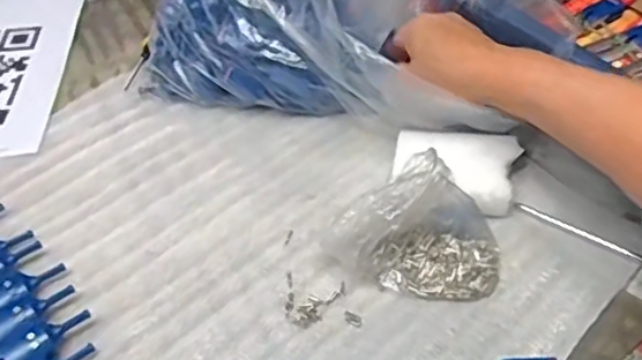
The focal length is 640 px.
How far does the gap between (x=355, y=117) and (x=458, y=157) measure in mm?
97

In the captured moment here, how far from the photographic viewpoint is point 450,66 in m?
0.399

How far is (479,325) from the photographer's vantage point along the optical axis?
371mm

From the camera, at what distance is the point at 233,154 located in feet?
1.609

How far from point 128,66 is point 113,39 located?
0.050 meters

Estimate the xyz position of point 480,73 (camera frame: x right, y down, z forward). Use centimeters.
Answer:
(9.8, -6.6, 39.0)

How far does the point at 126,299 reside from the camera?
40.5 centimetres

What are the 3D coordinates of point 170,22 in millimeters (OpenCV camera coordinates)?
(-119, -125, 519)

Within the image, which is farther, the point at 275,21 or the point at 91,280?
the point at 275,21

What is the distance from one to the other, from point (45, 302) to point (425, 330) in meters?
0.230

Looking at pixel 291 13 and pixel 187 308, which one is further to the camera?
pixel 291 13

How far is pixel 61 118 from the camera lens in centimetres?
53.2

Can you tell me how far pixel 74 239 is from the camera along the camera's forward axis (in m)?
0.442

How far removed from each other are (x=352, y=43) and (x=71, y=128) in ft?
0.819

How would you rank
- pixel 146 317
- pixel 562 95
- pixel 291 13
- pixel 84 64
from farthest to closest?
pixel 84 64
pixel 291 13
pixel 146 317
pixel 562 95

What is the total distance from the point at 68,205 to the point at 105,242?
0.047m

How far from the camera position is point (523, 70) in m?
0.378

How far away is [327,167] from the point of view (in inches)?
18.56

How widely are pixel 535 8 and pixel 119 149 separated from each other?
0.323 m

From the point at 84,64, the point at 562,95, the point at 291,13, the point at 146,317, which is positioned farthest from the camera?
the point at 84,64

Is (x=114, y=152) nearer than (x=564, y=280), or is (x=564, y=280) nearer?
(x=564, y=280)

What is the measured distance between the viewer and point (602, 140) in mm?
331

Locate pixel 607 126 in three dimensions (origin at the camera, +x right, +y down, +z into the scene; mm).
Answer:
(150, -28, 327)
